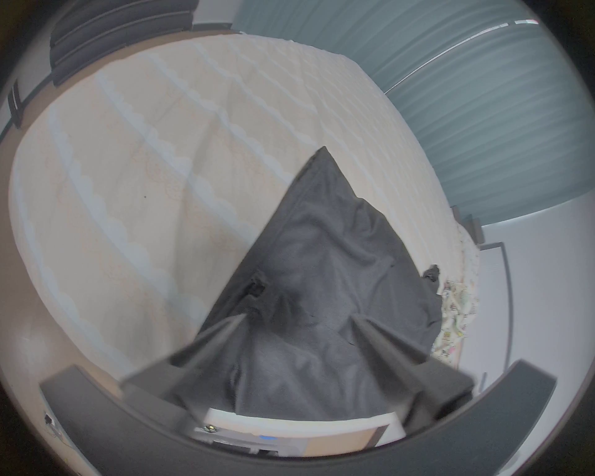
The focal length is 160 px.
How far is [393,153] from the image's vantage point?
406 mm

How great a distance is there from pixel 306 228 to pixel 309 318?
9.0cm

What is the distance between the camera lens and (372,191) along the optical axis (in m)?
0.274

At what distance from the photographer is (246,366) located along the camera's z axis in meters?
0.105

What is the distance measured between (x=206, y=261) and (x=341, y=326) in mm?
157

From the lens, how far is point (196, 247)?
116mm

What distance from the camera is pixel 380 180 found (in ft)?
1.000

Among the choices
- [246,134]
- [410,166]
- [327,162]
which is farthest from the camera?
[410,166]

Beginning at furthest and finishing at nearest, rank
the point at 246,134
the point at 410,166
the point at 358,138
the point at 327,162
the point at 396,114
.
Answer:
the point at 396,114 → the point at 410,166 → the point at 358,138 → the point at 327,162 → the point at 246,134

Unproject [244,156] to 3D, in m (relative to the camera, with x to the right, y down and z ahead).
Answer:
(-0.055, -0.085, 0.153)

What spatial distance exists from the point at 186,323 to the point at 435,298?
570 millimetres

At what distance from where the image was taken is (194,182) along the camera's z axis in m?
0.123

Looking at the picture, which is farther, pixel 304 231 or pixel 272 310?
pixel 304 231

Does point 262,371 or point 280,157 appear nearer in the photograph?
point 262,371

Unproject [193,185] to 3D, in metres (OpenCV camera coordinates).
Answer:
(-0.089, -0.045, 0.122)

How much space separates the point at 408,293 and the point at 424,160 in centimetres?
95.2

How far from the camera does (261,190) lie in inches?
6.18

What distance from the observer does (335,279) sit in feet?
0.574

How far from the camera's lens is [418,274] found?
0.294m

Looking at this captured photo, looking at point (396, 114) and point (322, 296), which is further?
point (396, 114)

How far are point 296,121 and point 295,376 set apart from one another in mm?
320

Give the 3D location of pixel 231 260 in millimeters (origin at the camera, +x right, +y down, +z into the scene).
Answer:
(-55, 20, 130)

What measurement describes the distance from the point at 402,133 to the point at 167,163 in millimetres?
907
